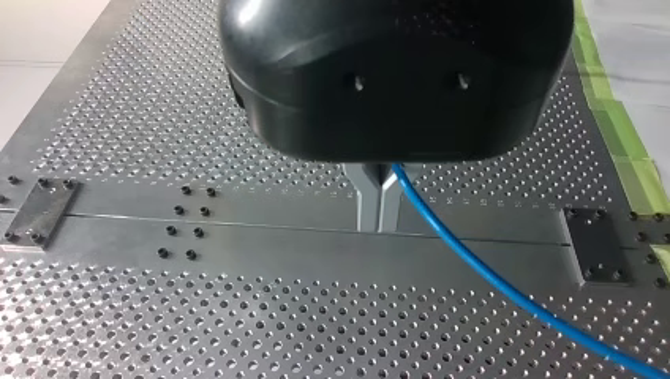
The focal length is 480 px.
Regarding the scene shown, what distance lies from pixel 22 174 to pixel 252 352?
1.248 feet

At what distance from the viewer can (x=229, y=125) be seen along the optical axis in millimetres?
656

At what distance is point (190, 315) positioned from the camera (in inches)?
18.72

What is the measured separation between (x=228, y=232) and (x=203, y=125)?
0.191 m

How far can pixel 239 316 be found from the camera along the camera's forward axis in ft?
1.559

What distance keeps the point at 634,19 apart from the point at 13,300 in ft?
3.363

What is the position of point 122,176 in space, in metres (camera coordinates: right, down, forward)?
(-0.268, -0.035, 0.593)

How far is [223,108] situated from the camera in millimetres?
678

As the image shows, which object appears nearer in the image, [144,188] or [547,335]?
[547,335]

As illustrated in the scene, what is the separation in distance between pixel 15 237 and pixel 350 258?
14.44 inches

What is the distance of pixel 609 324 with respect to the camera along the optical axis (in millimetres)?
475

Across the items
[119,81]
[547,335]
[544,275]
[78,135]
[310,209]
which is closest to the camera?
[547,335]

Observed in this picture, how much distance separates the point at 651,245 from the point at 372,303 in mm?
323

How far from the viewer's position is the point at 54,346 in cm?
45.3

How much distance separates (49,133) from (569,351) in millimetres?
672

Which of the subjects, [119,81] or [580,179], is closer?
[580,179]

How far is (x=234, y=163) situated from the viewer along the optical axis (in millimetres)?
609

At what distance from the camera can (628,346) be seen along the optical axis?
1.512 ft

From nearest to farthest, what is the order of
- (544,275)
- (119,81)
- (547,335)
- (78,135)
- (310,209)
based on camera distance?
(547,335), (544,275), (310,209), (78,135), (119,81)

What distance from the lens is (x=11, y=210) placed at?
21.88 inches

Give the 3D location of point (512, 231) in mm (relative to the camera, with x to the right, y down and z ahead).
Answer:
(196, 31, 547)

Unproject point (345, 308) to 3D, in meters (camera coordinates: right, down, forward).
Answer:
(0.005, 0.105, 0.482)

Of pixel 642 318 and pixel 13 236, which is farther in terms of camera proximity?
pixel 13 236
